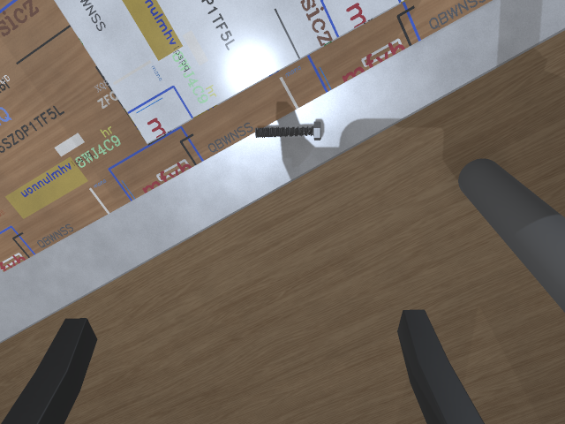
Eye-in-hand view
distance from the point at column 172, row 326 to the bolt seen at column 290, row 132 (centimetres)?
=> I get 96.7 cm.
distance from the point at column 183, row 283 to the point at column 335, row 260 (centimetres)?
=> I get 38.3 cm.
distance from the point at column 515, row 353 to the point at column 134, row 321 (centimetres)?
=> I get 98.2 cm.
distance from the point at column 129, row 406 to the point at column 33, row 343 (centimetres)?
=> I get 32.3 cm.
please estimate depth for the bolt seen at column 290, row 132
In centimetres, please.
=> The depth is 33.6 cm.
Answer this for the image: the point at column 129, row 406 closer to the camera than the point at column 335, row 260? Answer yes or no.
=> no
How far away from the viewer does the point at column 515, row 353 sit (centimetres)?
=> It's about 114.2 cm away.
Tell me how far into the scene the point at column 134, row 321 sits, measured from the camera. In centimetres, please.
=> It's about 118.7 cm away.
